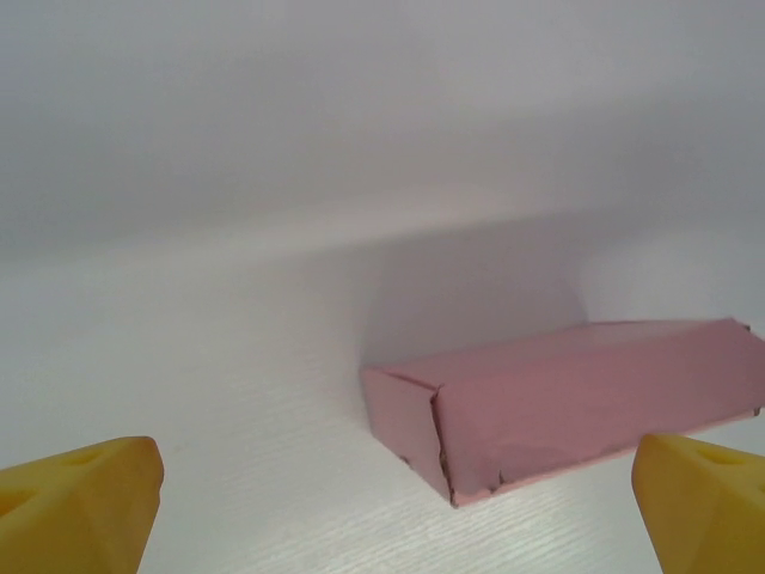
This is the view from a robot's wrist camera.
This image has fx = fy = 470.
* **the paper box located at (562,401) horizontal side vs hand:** right
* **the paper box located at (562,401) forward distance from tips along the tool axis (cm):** 6
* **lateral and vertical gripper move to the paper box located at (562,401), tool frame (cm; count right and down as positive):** [6, 4]
